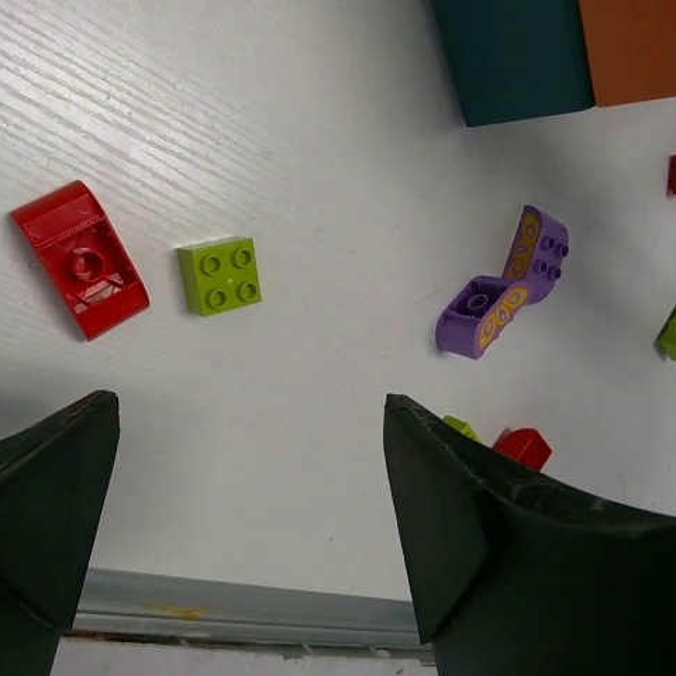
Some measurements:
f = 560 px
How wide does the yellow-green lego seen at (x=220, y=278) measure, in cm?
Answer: about 3.5cm
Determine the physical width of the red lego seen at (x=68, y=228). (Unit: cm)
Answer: about 3.1cm
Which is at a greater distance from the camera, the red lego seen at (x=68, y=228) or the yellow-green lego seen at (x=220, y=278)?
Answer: the yellow-green lego
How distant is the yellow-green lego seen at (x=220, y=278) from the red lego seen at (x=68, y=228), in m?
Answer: about 0.070m
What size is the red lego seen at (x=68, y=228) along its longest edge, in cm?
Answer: about 5.9cm
